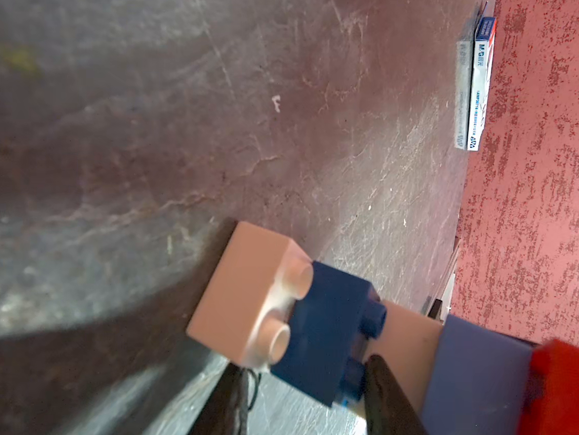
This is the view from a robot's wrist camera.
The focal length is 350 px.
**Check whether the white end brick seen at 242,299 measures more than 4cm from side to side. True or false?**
false

